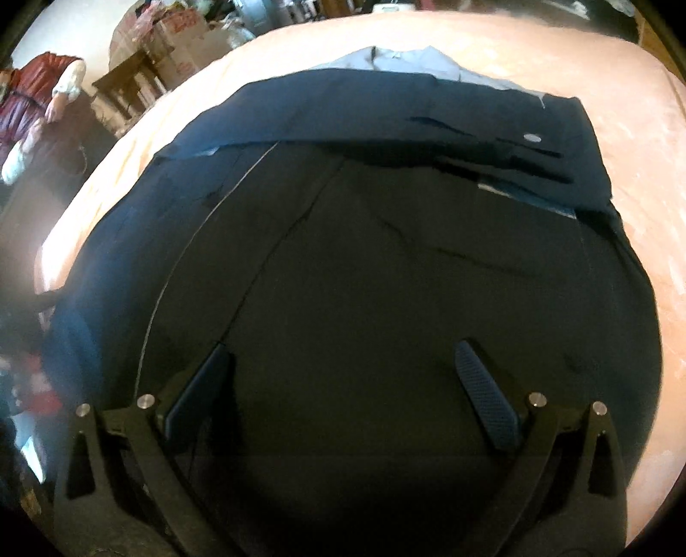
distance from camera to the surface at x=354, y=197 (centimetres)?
16.6 cm

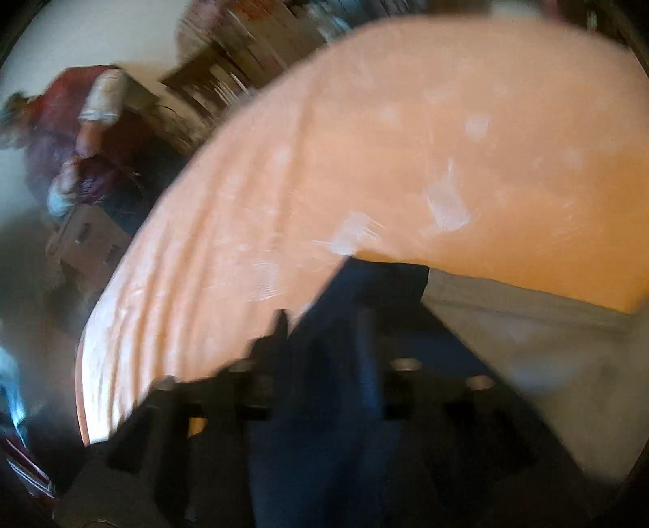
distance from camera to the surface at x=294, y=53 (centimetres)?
101.9 cm

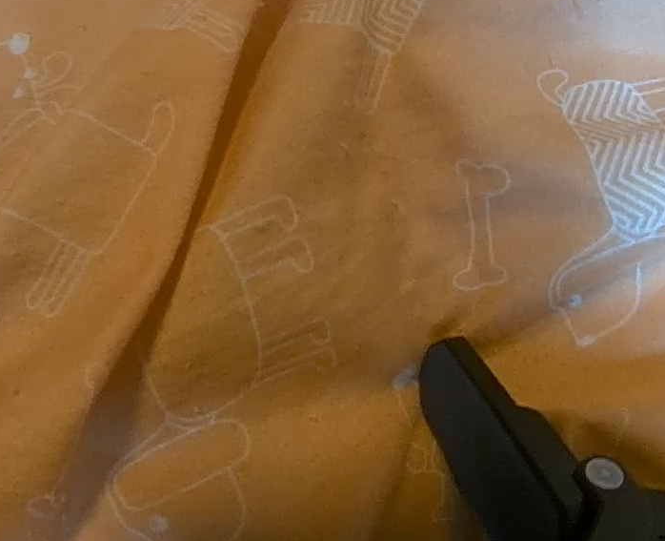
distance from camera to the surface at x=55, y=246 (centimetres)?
9.6 cm

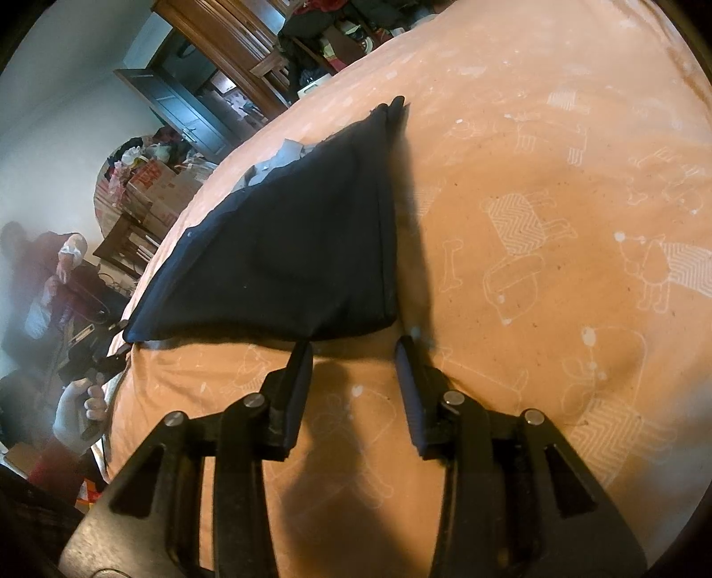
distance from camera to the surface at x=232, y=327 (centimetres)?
16.9 cm

